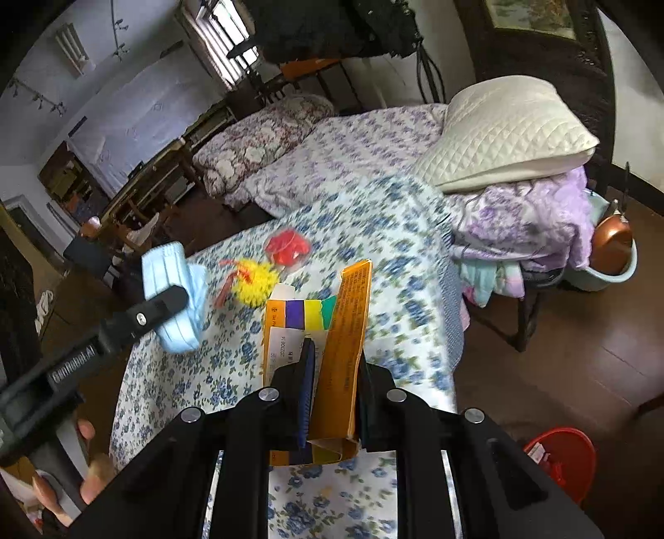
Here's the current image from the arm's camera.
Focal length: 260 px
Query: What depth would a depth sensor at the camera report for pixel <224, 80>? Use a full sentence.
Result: The distance from the camera to pixel <224, 80> comes out to 79.7 inches.
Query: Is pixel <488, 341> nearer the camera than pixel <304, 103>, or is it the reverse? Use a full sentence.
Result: When pixel <488, 341> and pixel <304, 103> are compared by distance to the camera, the closer is pixel <488, 341>.
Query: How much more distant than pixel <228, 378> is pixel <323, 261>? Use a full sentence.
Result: The depth gap between pixel <228, 378> and the farther pixel <323, 261> is 1.7 inches.
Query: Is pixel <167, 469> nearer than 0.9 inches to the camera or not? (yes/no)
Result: No
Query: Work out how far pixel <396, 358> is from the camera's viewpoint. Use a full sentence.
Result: The estimated depth of pixel <396, 358> from the camera is 6.9 inches.
